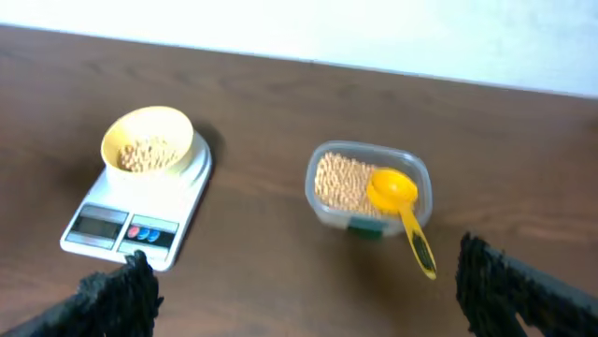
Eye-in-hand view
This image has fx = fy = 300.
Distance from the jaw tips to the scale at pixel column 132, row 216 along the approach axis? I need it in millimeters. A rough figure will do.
267 mm
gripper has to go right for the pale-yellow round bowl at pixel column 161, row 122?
no
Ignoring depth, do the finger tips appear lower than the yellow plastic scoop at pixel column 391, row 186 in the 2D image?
yes
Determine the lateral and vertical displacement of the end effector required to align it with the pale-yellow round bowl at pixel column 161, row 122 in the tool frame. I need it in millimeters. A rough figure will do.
left by 203 mm / down by 55 mm
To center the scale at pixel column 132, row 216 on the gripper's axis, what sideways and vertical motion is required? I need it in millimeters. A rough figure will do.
left by 222 mm / down by 158 mm
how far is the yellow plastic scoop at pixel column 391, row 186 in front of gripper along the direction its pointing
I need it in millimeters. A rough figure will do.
280 mm
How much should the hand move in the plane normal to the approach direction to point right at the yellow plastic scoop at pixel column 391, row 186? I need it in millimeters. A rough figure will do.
right by 122 mm / down by 117 mm
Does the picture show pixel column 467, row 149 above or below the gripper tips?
above
